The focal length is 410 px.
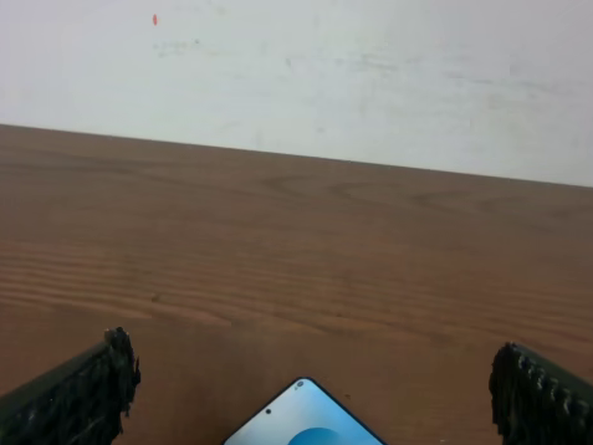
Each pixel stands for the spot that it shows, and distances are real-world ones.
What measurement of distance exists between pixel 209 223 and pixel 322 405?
0.791ft

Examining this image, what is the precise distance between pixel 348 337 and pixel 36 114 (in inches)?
21.79

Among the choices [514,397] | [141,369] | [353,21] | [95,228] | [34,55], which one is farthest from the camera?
[34,55]

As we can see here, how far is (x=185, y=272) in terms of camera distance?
36.6 centimetres

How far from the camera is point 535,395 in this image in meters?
0.077

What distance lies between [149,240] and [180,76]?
266 millimetres

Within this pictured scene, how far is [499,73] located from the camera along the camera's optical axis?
1.767ft

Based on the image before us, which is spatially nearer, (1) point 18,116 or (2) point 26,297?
(2) point 26,297

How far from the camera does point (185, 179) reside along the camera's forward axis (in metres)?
0.513

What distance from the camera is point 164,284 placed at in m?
0.351

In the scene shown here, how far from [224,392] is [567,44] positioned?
591 millimetres

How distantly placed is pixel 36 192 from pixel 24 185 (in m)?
0.022

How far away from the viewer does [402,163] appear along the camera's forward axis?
24.05 inches

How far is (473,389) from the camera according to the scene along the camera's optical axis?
0.934 feet

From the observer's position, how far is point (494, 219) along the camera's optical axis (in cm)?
50.1

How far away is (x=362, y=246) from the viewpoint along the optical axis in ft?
1.393

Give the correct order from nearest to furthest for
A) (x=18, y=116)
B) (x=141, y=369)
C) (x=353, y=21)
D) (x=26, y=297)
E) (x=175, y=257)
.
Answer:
(x=141, y=369) < (x=26, y=297) < (x=175, y=257) < (x=353, y=21) < (x=18, y=116)

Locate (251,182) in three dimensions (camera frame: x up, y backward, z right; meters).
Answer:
(0.052, -0.526, -0.057)

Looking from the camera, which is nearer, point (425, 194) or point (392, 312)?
point (392, 312)

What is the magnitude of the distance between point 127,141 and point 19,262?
0.284 metres

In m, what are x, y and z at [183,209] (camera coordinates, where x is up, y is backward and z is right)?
(0.015, -0.455, -0.125)

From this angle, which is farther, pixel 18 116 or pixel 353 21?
pixel 18 116

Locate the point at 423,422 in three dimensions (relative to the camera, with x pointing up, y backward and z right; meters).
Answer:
(-0.131, -0.260, 0.083)
